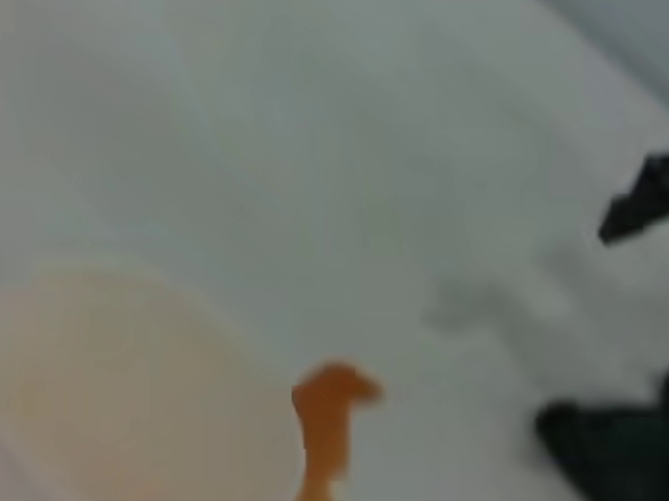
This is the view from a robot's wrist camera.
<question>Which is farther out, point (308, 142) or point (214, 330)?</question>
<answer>point (308, 142)</answer>
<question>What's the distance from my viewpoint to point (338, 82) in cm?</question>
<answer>61.9 centimeters</answer>
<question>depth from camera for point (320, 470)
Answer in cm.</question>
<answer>38.2 centimeters</answer>
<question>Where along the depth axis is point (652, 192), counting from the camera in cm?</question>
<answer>44.9 centimeters</answer>
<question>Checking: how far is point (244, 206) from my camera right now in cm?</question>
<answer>47.5 centimeters</answer>
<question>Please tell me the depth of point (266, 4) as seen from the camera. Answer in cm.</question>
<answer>64.2 centimeters</answer>
